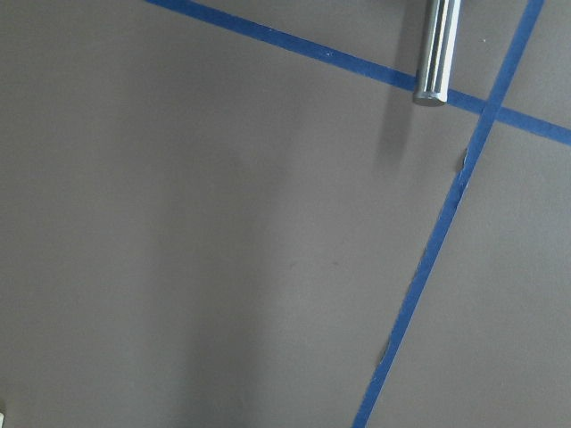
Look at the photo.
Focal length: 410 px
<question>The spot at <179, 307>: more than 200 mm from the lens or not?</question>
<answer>Yes.</answer>
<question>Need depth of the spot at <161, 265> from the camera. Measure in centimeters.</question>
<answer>31.4</answer>
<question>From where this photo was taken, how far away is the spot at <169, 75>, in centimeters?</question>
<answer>29.1</answer>
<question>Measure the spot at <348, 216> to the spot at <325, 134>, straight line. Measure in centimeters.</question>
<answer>6.1</answer>
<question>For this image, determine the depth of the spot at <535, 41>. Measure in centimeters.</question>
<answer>27.3</answer>
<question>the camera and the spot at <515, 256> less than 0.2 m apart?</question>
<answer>No.</answer>
